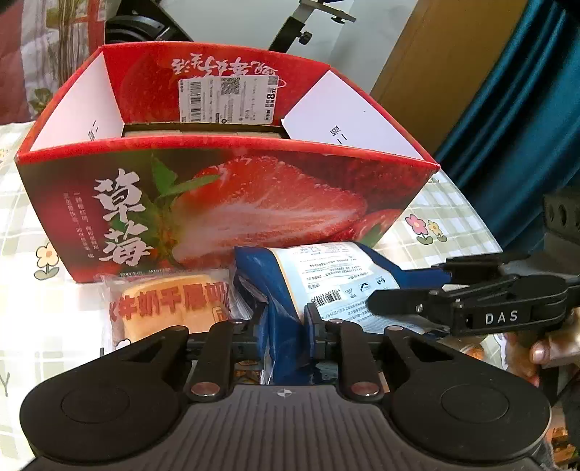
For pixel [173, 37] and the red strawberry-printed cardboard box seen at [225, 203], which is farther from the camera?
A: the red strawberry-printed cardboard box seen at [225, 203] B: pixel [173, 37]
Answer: B
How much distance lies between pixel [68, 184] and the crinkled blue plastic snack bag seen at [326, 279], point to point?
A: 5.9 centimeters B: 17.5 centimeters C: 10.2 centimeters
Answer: B
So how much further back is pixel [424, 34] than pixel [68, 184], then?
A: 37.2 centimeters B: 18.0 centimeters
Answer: A
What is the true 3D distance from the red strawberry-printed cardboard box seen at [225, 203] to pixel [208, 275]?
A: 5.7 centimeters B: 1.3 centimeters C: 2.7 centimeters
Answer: A
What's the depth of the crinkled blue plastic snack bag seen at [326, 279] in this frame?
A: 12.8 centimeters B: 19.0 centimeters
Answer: B
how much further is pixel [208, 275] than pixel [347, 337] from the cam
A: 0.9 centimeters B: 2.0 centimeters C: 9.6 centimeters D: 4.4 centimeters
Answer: C
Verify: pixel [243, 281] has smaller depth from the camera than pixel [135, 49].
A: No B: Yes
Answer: B
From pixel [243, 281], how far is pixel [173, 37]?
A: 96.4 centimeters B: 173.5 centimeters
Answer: A
